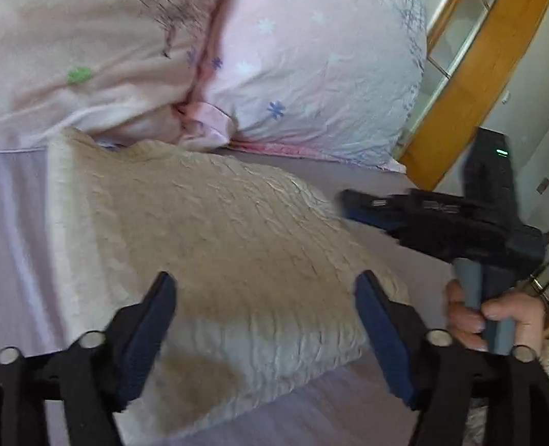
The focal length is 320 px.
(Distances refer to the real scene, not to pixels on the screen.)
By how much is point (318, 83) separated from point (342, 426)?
362 millimetres

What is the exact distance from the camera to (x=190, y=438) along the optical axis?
13.7 centimetres

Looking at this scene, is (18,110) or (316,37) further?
(316,37)

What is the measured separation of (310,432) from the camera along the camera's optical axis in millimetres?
167

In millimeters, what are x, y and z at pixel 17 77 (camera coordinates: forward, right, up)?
(155, -191, 104)

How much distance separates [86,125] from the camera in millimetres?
219

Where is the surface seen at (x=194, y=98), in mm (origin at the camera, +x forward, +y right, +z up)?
(314, -87, 134)

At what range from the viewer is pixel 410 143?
166.7 centimetres

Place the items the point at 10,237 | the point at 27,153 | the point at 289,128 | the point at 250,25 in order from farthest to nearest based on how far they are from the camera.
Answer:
the point at 289,128 → the point at 250,25 → the point at 27,153 → the point at 10,237

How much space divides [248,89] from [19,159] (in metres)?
0.245

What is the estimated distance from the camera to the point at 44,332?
5.35 inches

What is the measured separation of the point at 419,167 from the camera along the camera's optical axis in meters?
1.681

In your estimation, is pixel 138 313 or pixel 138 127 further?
pixel 138 127

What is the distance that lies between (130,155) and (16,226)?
112 millimetres

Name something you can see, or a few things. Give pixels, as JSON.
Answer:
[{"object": "cream textured garment", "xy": [217, 254]}]

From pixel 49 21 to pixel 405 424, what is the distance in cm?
40.2

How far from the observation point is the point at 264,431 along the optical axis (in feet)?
0.518

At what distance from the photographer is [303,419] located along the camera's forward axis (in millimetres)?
174
